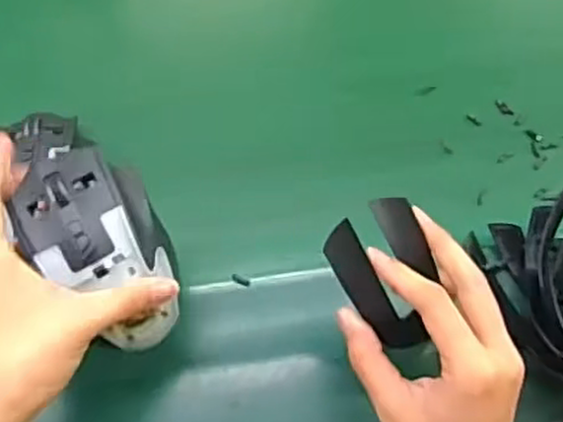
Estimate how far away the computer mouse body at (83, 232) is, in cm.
39.5
